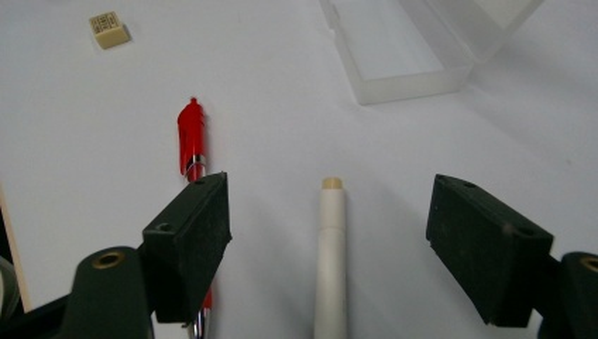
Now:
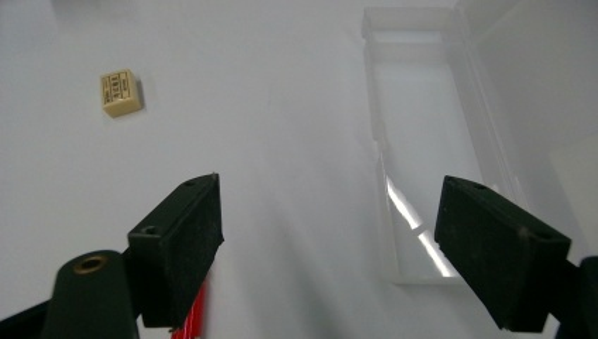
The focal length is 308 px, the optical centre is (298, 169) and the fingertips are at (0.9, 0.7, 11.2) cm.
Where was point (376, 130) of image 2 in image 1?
[330, 21]
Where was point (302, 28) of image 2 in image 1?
out of view
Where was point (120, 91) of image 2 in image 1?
[108, 24]
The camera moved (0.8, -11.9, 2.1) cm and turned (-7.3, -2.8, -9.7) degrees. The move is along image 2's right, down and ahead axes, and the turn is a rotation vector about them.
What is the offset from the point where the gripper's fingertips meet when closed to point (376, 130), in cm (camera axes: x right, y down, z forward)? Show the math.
Match in image 1: (330, 21)
Lens distortion: small
Corrected for the turn = (330, 21) rotated by (7.3, 2.8, 9.7) degrees = (378, -22)
Shift in y = -22 − 130 = -152 px
Pixels from centre = -22 − 169 = -191 px
Depth = (focal length × move down − pixels from centre × move ahead) / shift = (308 × (-11.9) − (-191) × 2.1) / (-152) = (-3665.2 − (-401.1)) / (-152) = -3264.1 / (-152) = 21.5 cm
Right of the camera = (x − centre x) × depth / focal length = (376 − 298) × 21.5 / 308 = 5.4 cm
Down from the camera = (y − centre y) × depth / focal length = (130 − 169) × 21.5 / 308 = -2.7 cm
From the fingertips = (right, down, depth) − fingertips = (5.4, -2.7, 21.5) − (0.9, 0.7, 11.2) = (4.5, -3.4, 10.3) cm
Between the fingers? no
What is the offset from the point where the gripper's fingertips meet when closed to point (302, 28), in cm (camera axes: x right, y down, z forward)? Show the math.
Match in image 1: out of view, so can't triangulate
Depth ≈ 27.0 cm
Right of the camera = (x − centre x) × depth / focal length = (302 − 298) × 27.0 / 308 = 0.4 cm
Down from the camera = (y − centre y) × depth / focal length = (28 − 169) × 27.0 / 308 = -12.4 cm
From the fingertips = (right, down, depth) − fingertips = (0.4, -12.4, 27.0) − (0.9, 0.7, 11.2) = (-0.5, -13.1, 15.8) cm
Between the fingers? no
